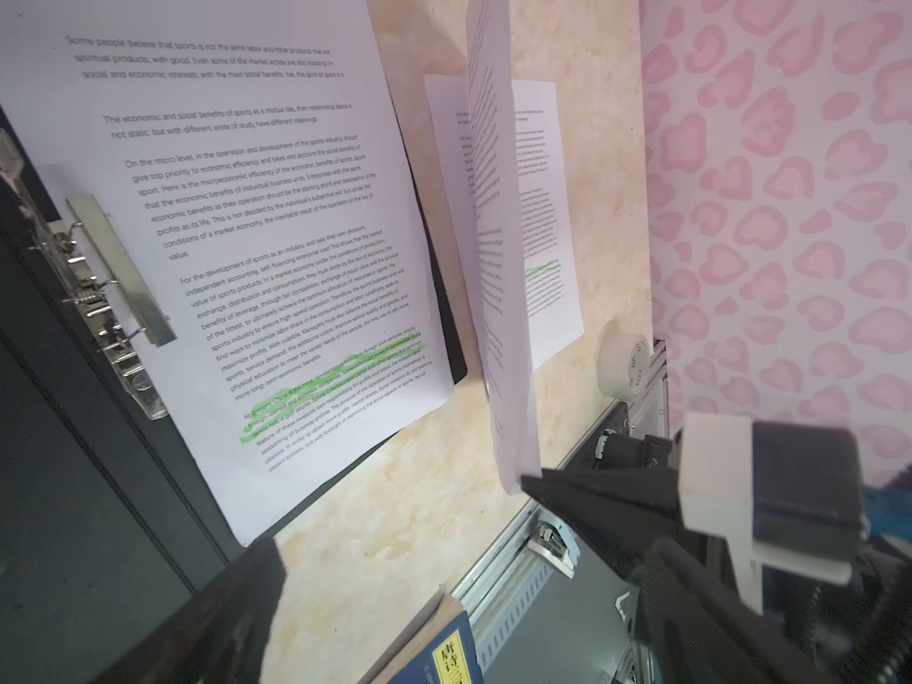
Tell the distance of the fingers tips to the files at pixel 259,237. Use centimetres. A rough figure will do. Say it as you would aloud. Twenty-two centimetres.
